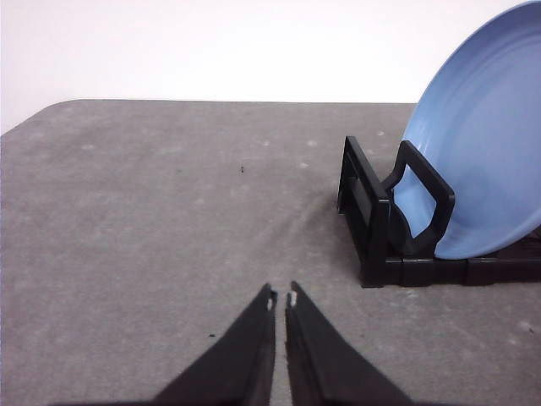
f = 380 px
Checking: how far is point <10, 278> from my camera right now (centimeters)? Roughly 29.9 centimeters.
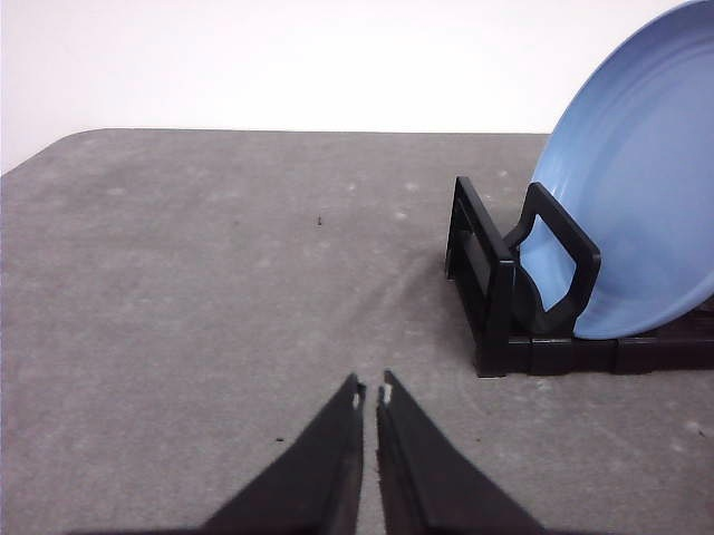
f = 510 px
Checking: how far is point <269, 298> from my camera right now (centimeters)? Roughly 36.4 centimeters.
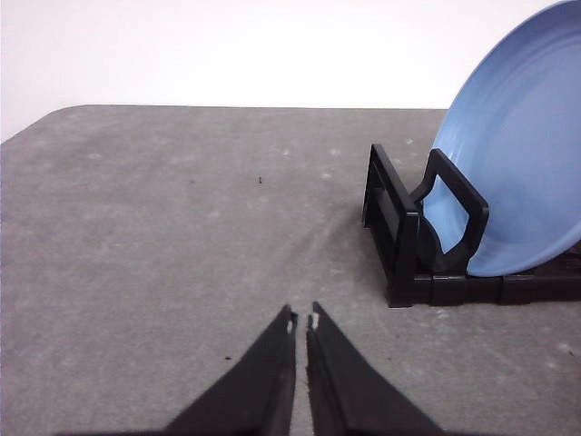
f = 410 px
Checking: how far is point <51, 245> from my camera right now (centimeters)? Roughly 35.6 centimeters.
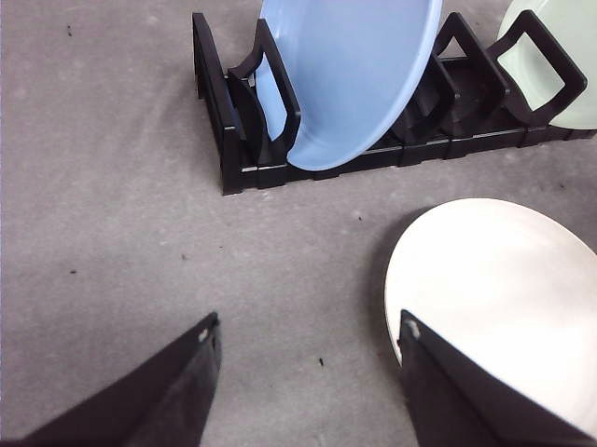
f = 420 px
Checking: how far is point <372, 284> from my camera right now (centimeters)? Roughly 33.3 centimeters.
